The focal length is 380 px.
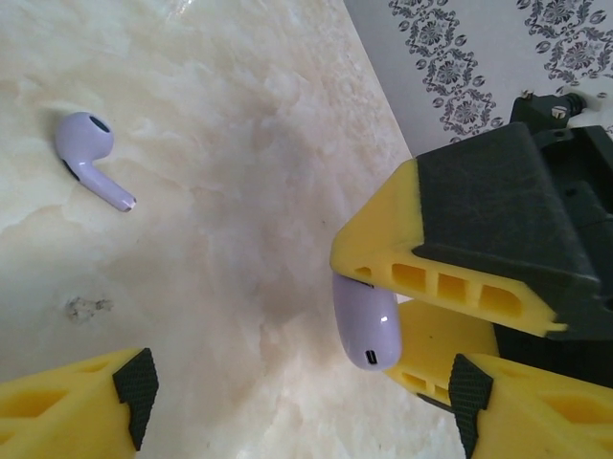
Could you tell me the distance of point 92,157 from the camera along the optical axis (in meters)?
0.12

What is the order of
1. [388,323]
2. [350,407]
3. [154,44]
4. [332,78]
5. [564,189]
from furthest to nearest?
[332,78] > [350,407] > [154,44] > [388,323] > [564,189]

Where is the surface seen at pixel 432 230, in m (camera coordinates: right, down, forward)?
(0.033, 0.000, 0.093)

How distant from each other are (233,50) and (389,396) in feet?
0.74

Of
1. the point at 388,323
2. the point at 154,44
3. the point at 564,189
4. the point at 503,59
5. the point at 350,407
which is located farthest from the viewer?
the point at 503,59

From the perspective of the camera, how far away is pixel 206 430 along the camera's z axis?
0.402 feet

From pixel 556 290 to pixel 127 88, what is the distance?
156 millimetres

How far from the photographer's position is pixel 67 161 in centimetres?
11.3

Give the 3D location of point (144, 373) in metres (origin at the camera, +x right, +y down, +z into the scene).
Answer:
(-0.036, 0.033, 0.086)

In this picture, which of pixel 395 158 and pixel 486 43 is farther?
pixel 486 43

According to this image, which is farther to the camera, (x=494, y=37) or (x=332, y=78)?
(x=494, y=37)

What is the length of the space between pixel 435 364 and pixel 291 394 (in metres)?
0.06

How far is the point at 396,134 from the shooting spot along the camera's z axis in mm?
450

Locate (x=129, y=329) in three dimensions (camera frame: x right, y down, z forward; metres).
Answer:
(-0.052, 0.030, 0.114)

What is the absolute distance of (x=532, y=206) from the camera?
89 mm

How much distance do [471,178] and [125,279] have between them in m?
0.11

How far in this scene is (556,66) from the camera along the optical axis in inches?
17.73

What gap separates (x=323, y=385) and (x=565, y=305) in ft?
0.40

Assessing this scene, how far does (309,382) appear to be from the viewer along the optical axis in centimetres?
17.1

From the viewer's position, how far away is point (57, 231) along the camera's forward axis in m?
0.11

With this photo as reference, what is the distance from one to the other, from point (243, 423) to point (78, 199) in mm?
95

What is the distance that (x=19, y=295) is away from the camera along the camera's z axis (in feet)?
0.31

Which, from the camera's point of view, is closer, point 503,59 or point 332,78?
point 332,78
